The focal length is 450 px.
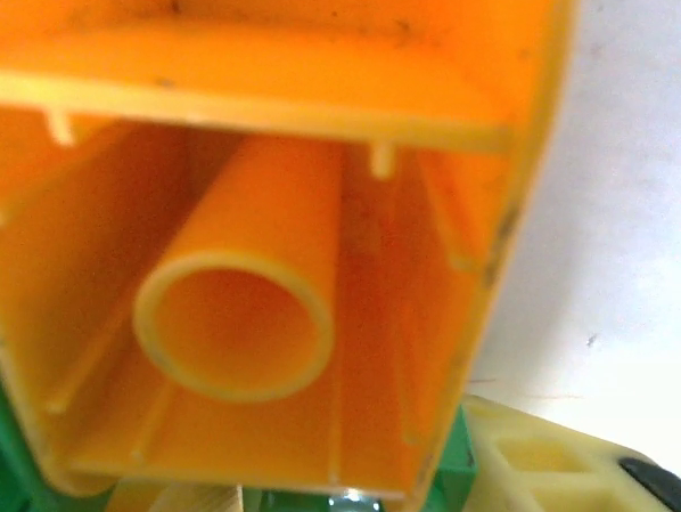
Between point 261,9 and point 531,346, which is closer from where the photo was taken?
point 261,9

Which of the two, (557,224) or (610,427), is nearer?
(557,224)

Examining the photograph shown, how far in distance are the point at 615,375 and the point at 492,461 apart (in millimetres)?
38

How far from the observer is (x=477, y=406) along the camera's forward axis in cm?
8.2

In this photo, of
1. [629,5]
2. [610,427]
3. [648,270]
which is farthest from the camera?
[610,427]

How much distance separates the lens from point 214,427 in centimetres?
5.3

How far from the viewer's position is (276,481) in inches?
1.98

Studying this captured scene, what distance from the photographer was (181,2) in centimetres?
6.3

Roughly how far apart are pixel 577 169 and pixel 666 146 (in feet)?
0.040

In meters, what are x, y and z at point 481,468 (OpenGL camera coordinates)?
(0.021, -0.031, -0.065)

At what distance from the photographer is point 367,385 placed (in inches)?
2.27

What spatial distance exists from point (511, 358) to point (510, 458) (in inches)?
0.75

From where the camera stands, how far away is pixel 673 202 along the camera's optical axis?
66 mm

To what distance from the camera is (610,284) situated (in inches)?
2.94

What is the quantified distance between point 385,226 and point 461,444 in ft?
0.122

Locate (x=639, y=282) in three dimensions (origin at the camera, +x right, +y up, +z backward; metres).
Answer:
(0.050, -0.004, -0.074)

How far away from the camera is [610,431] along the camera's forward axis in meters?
0.095
